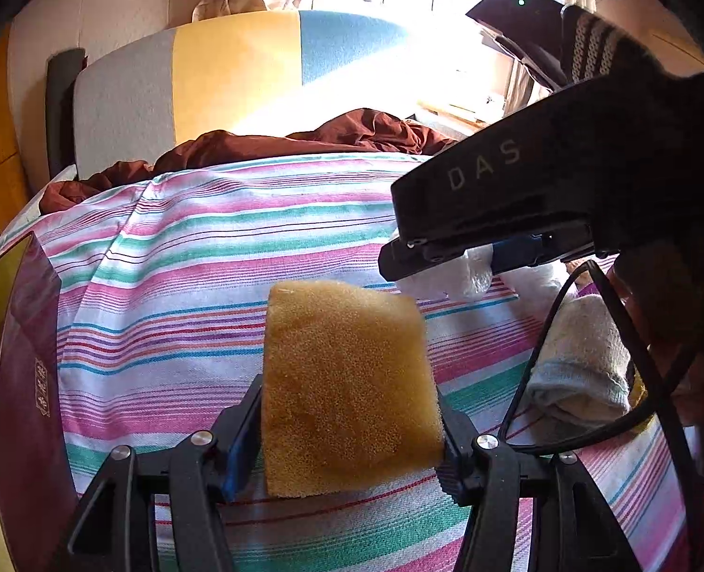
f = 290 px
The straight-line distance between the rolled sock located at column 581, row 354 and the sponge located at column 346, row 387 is 11.1 cm.
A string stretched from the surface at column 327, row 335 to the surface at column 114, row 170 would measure 52.7 cm.
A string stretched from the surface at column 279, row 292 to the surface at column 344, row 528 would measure 8.9 cm.
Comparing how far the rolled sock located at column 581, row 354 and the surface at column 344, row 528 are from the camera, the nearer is the surface at column 344, row 528.
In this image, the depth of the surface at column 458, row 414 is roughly 8.7 cm.
